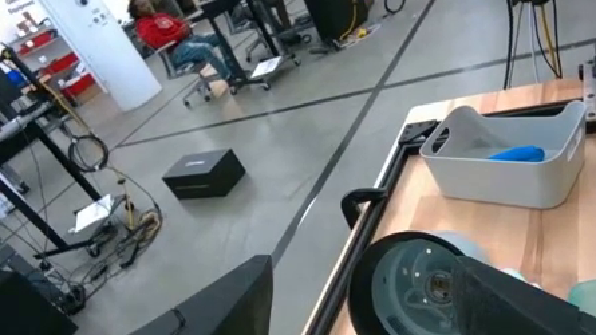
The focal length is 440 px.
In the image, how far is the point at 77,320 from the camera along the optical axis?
2.50 m

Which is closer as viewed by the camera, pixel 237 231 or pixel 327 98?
pixel 237 231

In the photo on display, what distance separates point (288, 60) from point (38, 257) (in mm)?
2825

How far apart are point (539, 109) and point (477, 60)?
232.9 cm

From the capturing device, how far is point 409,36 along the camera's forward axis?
12.093 feet

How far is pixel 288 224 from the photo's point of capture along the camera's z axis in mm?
2300

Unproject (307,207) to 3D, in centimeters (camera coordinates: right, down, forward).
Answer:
(5.3, 21.6, 234.7)

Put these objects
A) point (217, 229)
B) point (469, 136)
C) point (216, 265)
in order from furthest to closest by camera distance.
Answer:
point (217, 229) → point (216, 265) → point (469, 136)

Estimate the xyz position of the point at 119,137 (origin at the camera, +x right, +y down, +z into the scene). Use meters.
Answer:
(-2.007, -0.333, 5.043)

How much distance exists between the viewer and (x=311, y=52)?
4512 millimetres

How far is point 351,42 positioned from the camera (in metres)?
4.22

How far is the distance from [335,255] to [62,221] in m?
2.52

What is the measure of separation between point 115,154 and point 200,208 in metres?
2.12

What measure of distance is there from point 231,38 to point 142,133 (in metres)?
1.61

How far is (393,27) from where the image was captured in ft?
13.25

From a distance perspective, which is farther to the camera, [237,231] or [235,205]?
[235,205]

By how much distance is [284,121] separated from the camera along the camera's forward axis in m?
3.43

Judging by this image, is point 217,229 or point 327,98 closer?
point 217,229

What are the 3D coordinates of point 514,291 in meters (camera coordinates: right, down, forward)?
(0.042, 0.024, 0.079)

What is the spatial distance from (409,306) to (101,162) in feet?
10.61

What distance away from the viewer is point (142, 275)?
2571mm

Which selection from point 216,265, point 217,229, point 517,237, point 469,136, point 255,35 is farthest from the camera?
point 255,35

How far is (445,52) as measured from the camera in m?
3.11
